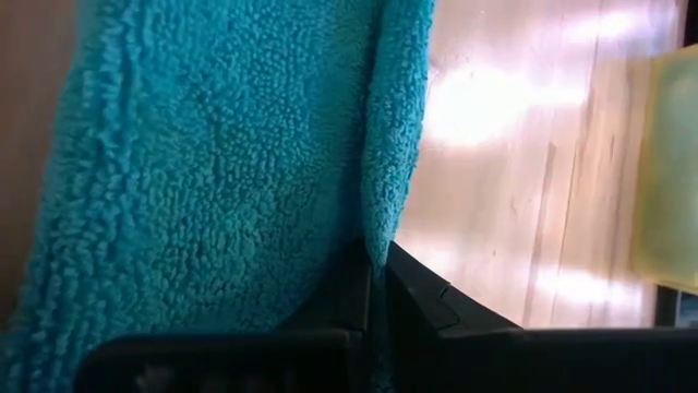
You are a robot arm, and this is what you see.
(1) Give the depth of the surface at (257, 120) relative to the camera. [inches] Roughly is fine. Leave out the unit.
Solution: 4
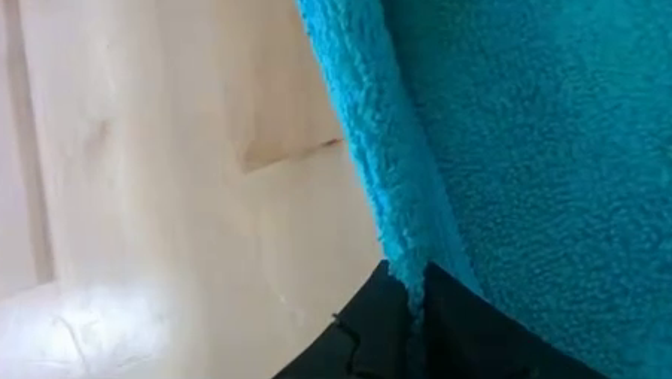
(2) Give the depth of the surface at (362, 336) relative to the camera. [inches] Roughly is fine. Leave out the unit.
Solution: 3
